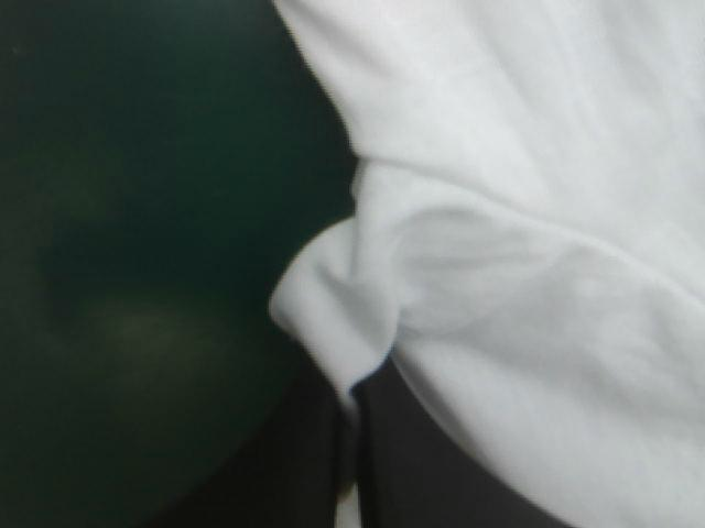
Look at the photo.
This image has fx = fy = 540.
distance from camera to the surface at (82,122) (cm)	10.1
the surface at (80,90)-the surface at (38,488) closer to camera	surface at (80,90)
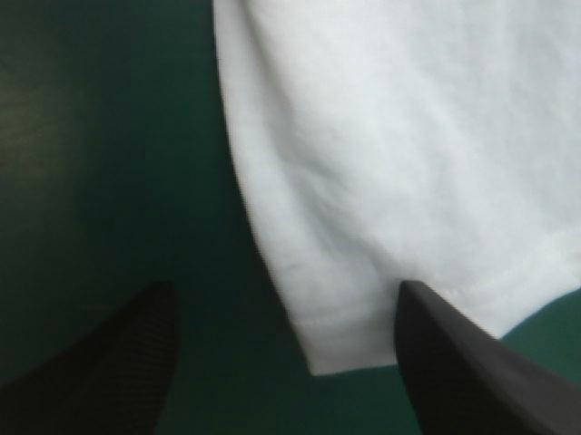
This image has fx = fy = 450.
distance from camera to the surface at (263,366) (cm)	14.3
the surface at (536,41)-the surface at (83,373) closer to camera	surface at (83,373)
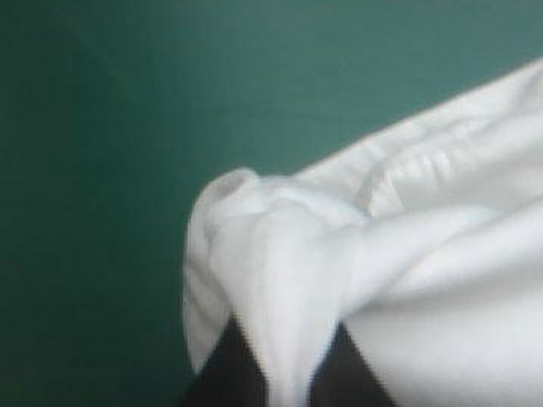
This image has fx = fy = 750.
distance from camera to the surface at (38,55) (cm)	26.2
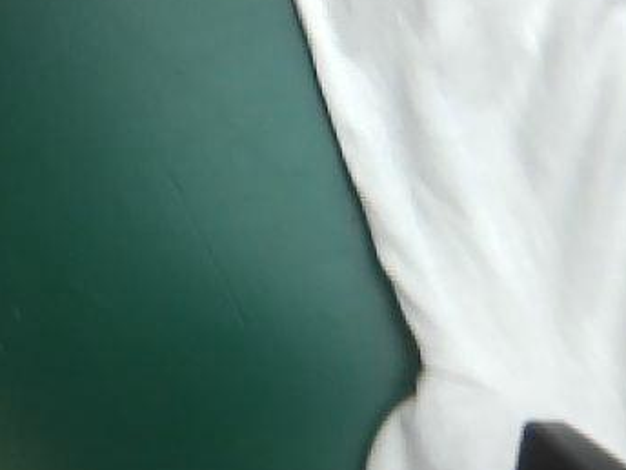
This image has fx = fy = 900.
distance from camera to the surface at (528,410) (cm)	31.4
